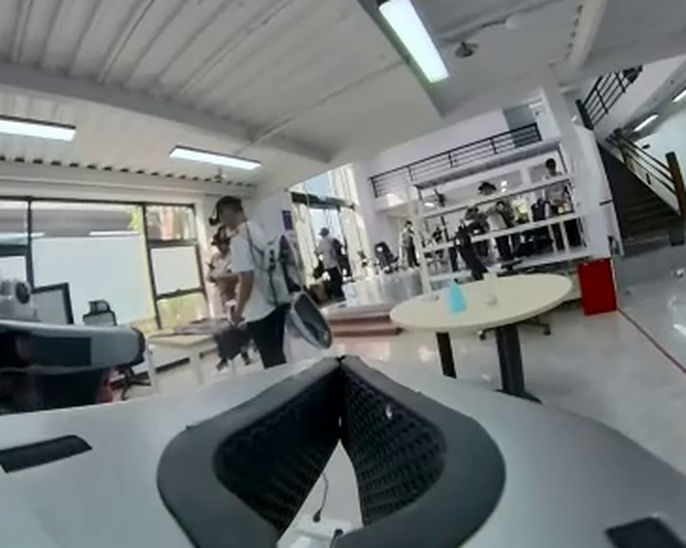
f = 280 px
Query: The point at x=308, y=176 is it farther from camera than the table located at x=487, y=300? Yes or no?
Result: Yes.
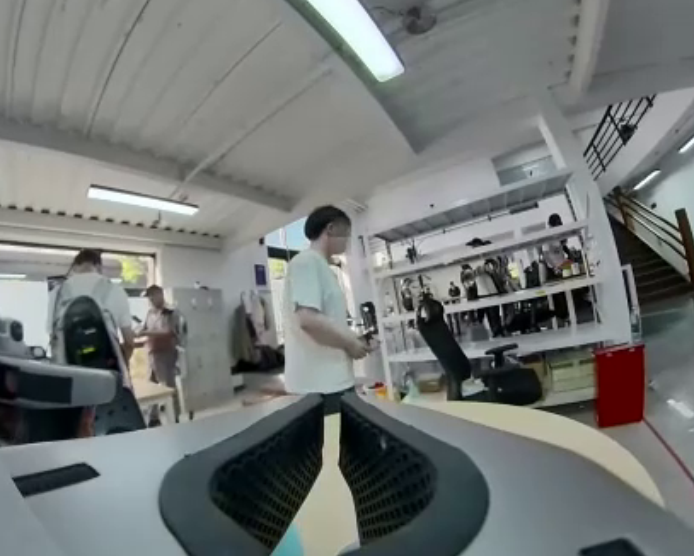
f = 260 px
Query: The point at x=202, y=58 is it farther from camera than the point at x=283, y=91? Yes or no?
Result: No.
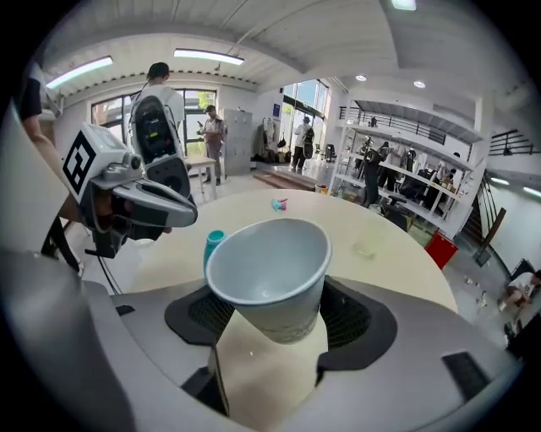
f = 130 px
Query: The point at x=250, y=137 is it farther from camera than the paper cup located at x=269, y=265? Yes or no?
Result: Yes.
